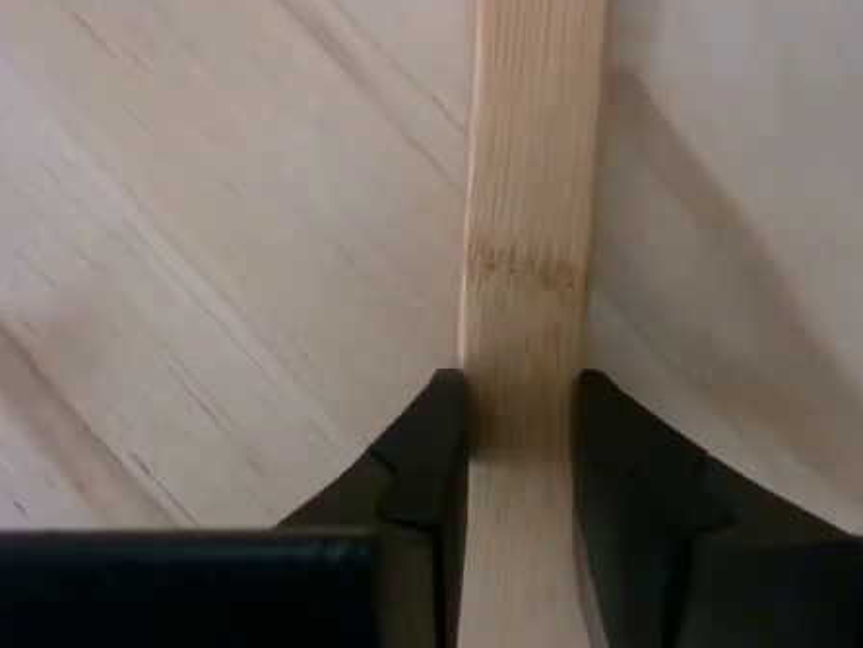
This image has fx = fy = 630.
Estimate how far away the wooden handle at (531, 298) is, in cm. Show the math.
True span ~ 2.0 cm
Endpoints: (461, 296), (587, 300)
Apparent span = sqrt((587 - 461)**2 + (300 - 296)**2) = 126 px
Depth = focal length * true span / apparent span = 630 * 2.0 / 126 = 10.0 cm
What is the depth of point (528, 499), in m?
0.101
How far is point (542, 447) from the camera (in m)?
0.100
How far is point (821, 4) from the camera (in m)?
0.101
